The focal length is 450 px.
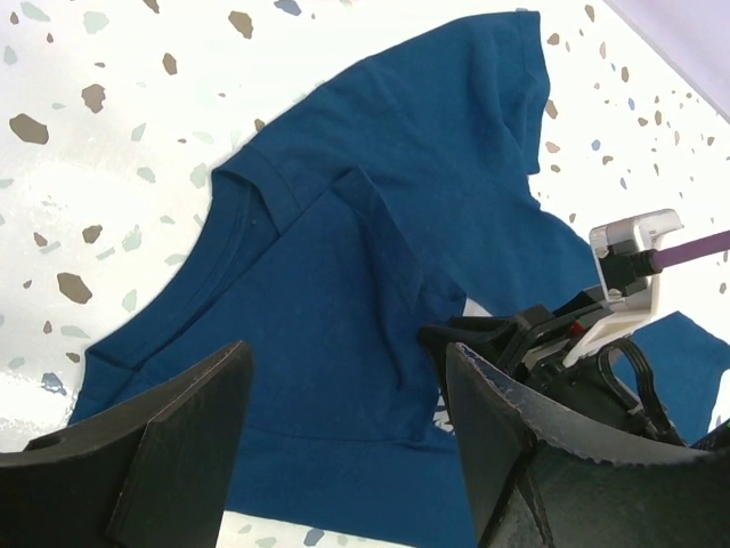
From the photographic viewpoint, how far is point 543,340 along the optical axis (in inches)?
8.75

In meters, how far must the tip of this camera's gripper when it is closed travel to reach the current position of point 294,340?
0.170

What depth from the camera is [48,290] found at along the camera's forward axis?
25.1cm

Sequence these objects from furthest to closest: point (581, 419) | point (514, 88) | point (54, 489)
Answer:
point (514, 88) → point (581, 419) → point (54, 489)

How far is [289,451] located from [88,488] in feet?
0.859

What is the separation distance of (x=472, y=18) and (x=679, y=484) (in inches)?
16.79

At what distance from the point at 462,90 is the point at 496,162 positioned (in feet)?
0.222

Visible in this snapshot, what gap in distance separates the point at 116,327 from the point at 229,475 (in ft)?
0.597

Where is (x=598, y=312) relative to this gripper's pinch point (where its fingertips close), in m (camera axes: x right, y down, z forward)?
(0.127, -0.006, 0.084)

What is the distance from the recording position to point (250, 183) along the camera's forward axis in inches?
11.73

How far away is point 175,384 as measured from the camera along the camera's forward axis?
103mm

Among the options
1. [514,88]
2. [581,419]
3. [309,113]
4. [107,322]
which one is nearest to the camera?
[581,419]

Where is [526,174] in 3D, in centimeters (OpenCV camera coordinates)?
(13.6, -9.1, 39.1)

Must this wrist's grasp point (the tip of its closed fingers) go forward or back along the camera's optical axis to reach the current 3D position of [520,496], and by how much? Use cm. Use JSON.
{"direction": "back", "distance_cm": 6.9}

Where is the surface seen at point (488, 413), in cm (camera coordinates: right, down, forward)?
(2.6, 3.1, 10.0)

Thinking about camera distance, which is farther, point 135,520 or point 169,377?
point 169,377

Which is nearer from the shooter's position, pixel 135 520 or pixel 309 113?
pixel 135 520

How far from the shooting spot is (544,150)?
429 mm

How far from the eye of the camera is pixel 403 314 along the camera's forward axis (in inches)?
13.68

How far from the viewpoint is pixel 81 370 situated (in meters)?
0.257

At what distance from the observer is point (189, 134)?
286 millimetres

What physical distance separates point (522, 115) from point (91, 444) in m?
0.405

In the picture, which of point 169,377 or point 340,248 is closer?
point 169,377

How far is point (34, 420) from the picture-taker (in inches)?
9.71

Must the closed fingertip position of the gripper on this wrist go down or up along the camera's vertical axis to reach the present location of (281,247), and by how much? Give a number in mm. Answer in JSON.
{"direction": "up", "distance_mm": 45}

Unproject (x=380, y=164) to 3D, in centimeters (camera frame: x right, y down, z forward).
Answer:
(0.6, -8.7, 34.3)

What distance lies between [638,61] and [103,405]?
1.996 ft
